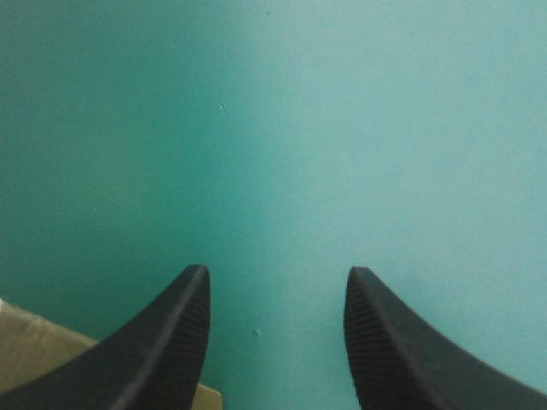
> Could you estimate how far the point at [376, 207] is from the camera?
I'd estimate 28.1 cm.
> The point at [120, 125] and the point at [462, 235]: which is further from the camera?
The point at [120, 125] is farther.
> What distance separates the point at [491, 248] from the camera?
Close to 25.6 cm.
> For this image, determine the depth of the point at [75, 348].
About 29.9 cm.
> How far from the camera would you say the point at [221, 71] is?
The camera is 34.5 cm from the point at [221, 71].
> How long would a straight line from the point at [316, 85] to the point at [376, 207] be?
That's roughly 10.4 cm.
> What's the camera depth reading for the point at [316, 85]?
It's roughly 31.9 cm from the lens.
